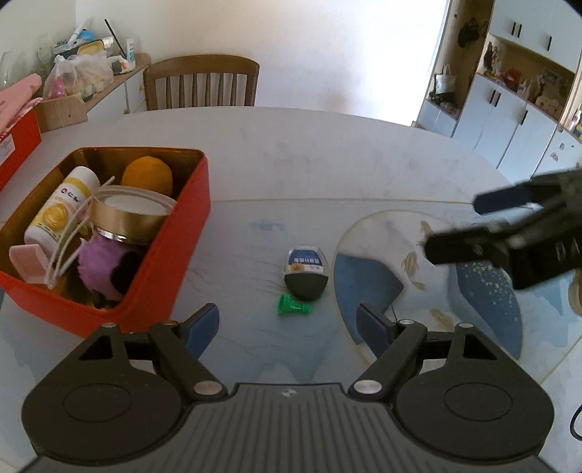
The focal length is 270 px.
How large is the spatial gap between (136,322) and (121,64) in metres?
0.917

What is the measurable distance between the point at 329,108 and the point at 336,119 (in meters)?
0.748

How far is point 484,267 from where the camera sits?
27.2 centimetres

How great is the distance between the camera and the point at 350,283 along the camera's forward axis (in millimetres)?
237

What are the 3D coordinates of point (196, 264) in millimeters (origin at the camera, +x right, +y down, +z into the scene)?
(-80, 20, 230)

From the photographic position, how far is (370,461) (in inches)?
1.41

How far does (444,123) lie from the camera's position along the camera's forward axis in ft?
7.477

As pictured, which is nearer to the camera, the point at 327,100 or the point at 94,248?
the point at 94,248

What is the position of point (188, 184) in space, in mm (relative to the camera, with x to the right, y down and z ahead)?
(-78, -45, 203)

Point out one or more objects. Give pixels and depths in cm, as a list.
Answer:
- green plastic cap (293, 305): 20.9 cm
- small black-capped bottle (306, 271): 22.0 cm

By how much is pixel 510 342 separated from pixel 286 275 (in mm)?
251

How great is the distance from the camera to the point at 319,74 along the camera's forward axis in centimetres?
101.3

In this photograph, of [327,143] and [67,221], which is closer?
[67,221]

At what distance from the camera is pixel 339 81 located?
1.049m

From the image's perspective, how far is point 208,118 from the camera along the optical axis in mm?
442

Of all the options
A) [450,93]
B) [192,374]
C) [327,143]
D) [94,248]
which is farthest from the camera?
[450,93]

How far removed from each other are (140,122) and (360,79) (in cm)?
101.8

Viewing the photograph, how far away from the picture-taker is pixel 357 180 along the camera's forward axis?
355mm
